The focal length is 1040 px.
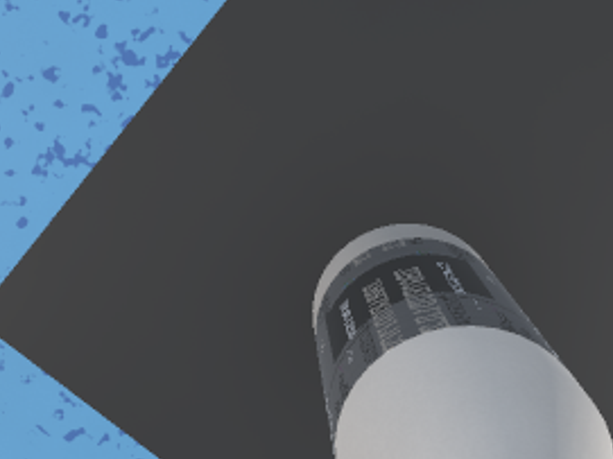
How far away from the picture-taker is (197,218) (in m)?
0.271

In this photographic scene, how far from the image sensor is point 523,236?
0.276 meters

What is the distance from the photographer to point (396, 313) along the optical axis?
211 millimetres

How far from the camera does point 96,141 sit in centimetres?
26.4

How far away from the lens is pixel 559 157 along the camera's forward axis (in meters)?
0.271

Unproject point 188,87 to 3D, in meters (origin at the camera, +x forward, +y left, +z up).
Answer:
(0.262, 0.030, 0.036)

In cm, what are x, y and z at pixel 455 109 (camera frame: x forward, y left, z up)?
(26.7, -3.7, 3.0)

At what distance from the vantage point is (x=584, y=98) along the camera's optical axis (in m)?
0.268

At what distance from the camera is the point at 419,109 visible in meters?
0.267

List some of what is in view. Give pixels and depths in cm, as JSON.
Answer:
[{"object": "bottle", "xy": [471, 453], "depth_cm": 16.6}]

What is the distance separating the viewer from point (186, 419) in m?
0.284
